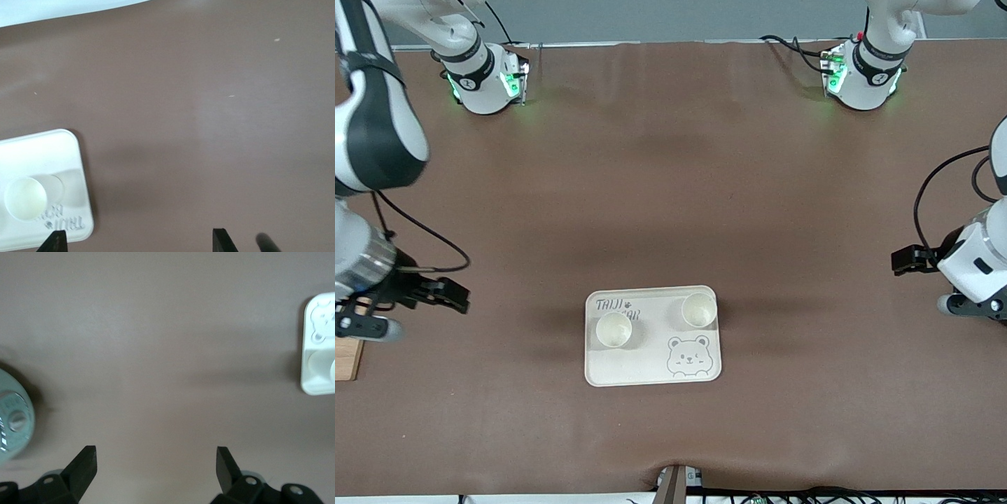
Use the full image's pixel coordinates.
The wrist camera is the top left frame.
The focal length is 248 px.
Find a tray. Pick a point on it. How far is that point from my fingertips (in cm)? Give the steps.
Where the fingertips would meet: pixel (139, 233), depth ≈ 16.4 cm
Tray: pixel (75, 157), depth ≈ 48.1 cm
Ahead = object depth - fingertip depth = 48.1 - 16.4 = 31.7 cm
Right of the fingertips ≈ -14.6 cm
Down from the fingertips ≈ -3.2 cm
Straight-line distance = √(ahead² + right² + down²) = √(31.7² + (-14.6)² + (-3.2)²) = 35.0 cm
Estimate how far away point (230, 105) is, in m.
0.450
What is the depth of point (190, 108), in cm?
45.9
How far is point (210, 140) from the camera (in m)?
0.456
